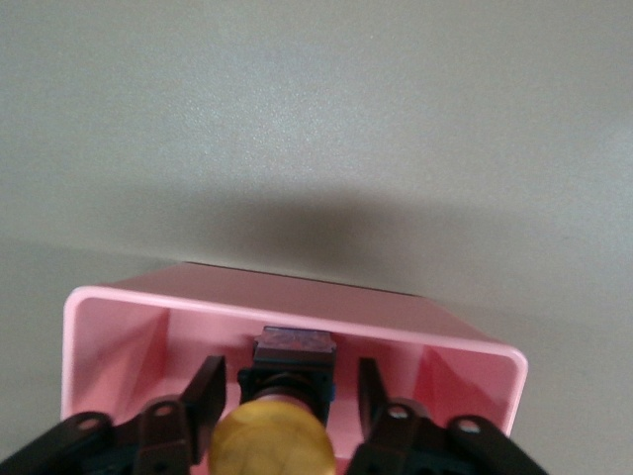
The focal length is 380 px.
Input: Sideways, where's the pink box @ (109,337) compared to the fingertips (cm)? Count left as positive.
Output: 6.3
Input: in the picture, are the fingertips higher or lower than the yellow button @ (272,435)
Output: higher
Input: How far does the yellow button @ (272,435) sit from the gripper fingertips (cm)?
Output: 5.6
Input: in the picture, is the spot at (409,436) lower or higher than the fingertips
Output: lower
